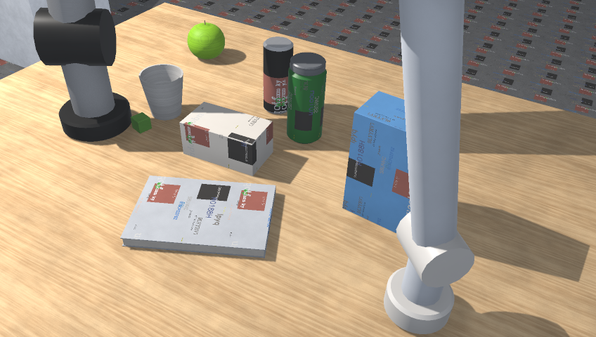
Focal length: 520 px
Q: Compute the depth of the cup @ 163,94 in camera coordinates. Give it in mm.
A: Roughly 893 millimetres.
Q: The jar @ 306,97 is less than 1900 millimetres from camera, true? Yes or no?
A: Yes.
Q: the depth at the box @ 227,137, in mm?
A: The camera is 795 millimetres from the box @ 227,137.
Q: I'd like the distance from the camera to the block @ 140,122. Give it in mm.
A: Depth: 889 millimetres.
